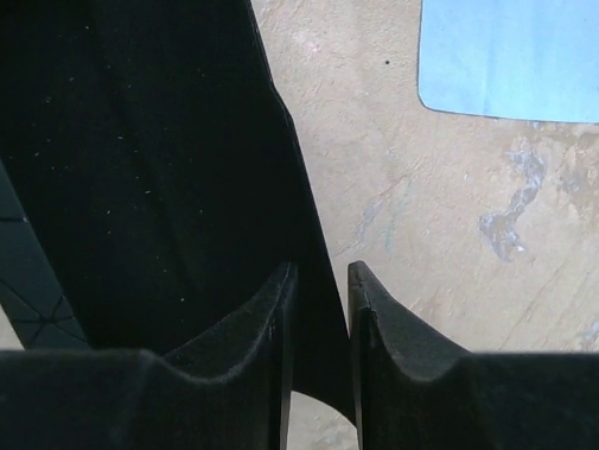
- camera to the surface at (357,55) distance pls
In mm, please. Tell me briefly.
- It's about 188 millimeters away.
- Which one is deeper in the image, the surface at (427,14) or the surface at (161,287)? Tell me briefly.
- The surface at (427,14), I'd say.
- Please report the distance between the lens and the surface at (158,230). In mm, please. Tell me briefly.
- It's roughly 165 millimeters from the lens.
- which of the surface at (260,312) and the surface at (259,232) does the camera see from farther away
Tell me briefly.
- That would be the surface at (259,232).
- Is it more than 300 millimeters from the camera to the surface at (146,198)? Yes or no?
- No.
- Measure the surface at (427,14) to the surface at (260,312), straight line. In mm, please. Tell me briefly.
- 160 millimeters or so.
